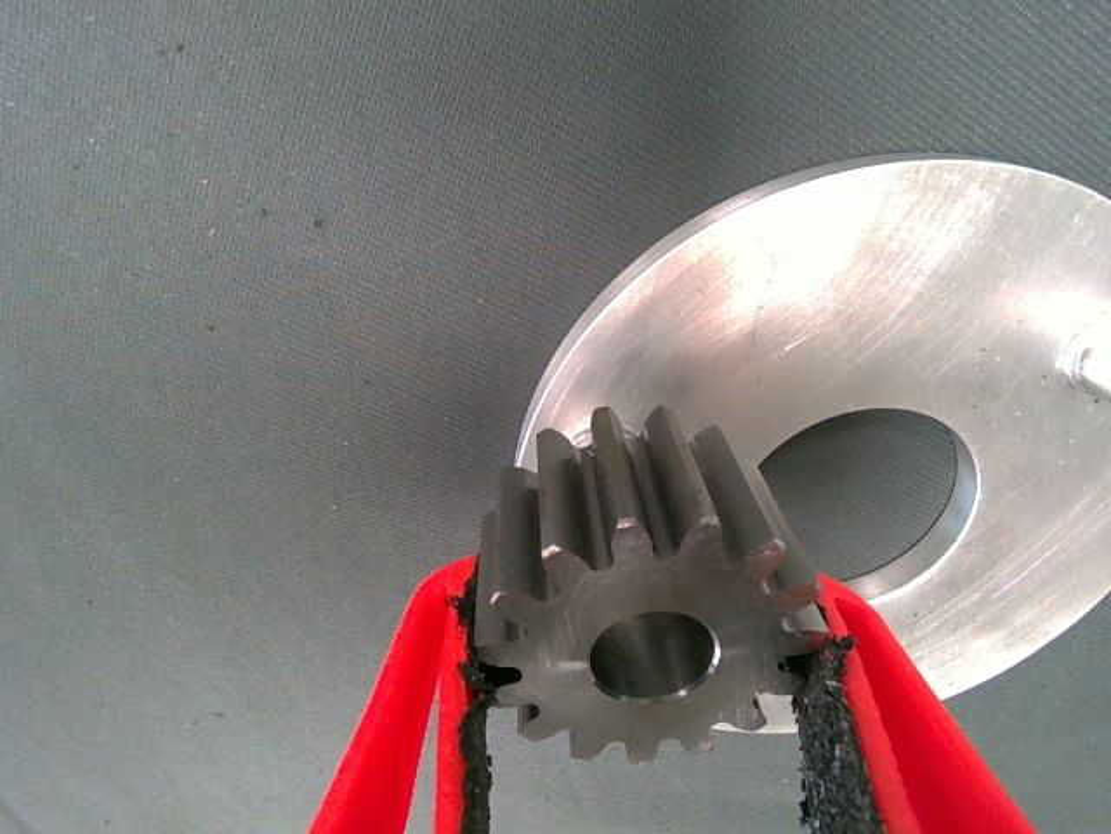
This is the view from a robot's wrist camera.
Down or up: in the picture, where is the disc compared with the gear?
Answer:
up
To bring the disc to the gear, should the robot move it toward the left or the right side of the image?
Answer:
left
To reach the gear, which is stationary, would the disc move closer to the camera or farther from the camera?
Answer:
closer
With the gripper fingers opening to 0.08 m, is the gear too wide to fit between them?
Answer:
no
